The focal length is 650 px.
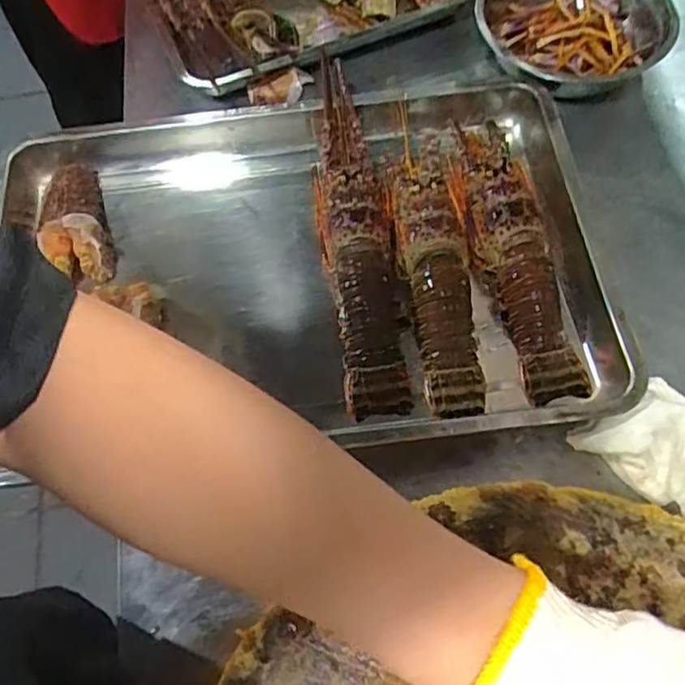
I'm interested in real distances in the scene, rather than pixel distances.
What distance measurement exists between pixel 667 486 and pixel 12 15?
1431 millimetres

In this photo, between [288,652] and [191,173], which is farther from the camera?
[191,173]

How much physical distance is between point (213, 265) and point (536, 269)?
31.3 cm

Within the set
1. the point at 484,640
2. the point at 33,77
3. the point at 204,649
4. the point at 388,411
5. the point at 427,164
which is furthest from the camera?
the point at 33,77

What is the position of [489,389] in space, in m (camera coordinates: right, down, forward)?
(0.132, 0.042, 0.578)

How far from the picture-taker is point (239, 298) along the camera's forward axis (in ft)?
2.101

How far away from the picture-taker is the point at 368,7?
75.8 centimetres

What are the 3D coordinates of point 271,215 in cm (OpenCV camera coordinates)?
(-7.4, -13.2, 66.8)

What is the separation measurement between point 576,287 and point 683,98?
0.282m

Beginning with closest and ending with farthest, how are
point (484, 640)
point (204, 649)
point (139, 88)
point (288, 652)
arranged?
1. point (484, 640)
2. point (288, 652)
3. point (204, 649)
4. point (139, 88)

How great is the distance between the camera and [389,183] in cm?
63.7

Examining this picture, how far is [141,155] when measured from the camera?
681 millimetres

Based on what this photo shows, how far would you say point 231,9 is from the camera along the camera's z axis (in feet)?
2.435

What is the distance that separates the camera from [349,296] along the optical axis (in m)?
0.592

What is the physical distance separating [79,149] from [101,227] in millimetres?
101

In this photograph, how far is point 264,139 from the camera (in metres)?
0.697

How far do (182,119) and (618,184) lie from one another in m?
0.455

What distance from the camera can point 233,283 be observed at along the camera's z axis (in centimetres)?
64.6

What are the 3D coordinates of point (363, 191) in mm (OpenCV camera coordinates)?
(19, -142, 606)

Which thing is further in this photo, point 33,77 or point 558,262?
point 33,77

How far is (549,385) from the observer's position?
57.3cm

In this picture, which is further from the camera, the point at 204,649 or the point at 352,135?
the point at 352,135

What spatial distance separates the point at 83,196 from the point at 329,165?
0.847ft
